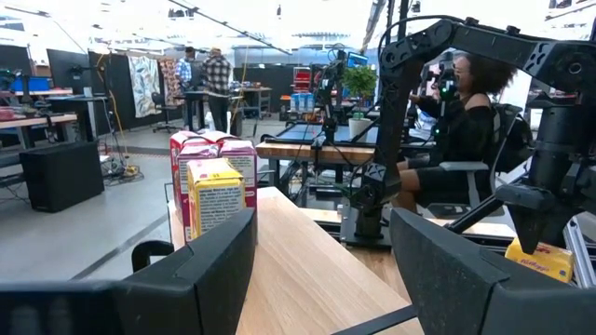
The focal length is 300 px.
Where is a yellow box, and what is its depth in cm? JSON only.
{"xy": [216, 181], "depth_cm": 24.5}
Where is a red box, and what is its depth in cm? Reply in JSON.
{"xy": [238, 152], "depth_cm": 34.9}
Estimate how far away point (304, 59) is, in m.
5.011
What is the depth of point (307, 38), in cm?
492.9
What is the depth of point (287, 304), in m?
0.279
